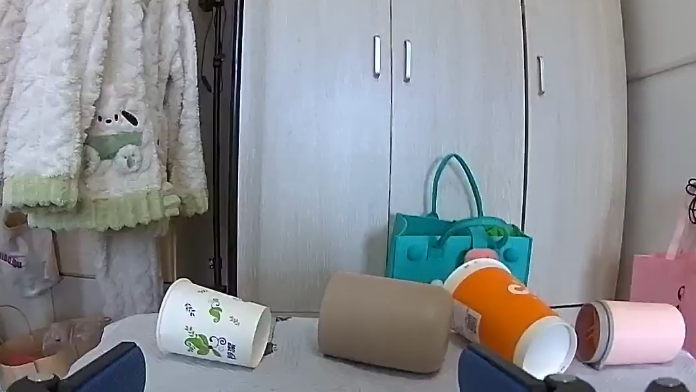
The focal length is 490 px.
Can you measure the grey three-door wardrobe @ (430, 6) to the orange paper cup @ (500, 314) in cm? Digits only.
Answer: 90.0
how wide would u say the plain tan cylindrical cup @ (390, 324) is
Answer in cm. Digits only.
Answer: 7.2
Camera distance of the plain tan cylindrical cup @ (390, 324) in cm? Digits only.
Answer: 37.8
